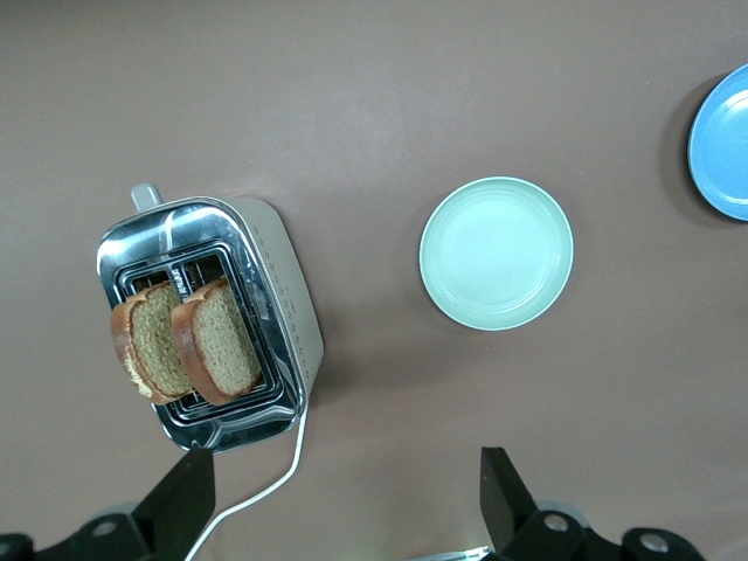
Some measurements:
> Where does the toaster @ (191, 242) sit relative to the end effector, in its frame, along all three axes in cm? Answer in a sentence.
To bring the fingertips to the toaster @ (191, 242), the gripper must move 16.1cm left, 7.9cm up and 25.7cm forward.
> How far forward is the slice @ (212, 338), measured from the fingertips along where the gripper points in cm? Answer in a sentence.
The approach-axis offset between the TCP and the slice @ (212, 338) is 24.0cm.
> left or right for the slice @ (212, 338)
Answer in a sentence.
With the gripper as reference, the slice @ (212, 338) sits to the left.
